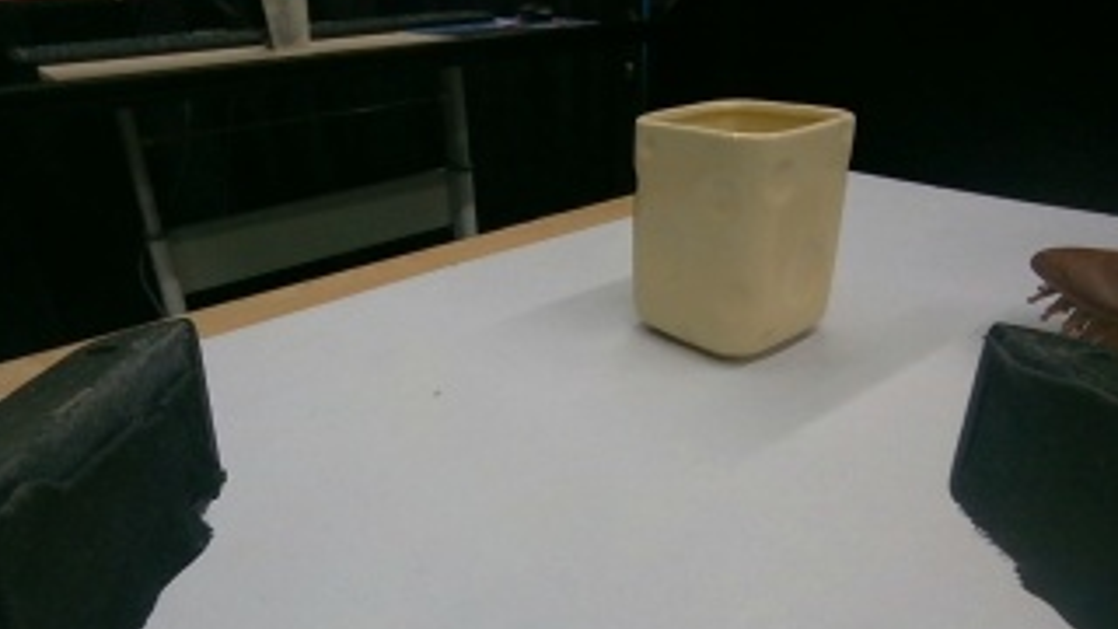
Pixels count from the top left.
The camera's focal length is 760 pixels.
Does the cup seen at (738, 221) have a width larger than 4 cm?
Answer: yes
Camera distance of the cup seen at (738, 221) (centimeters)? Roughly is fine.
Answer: 34 cm
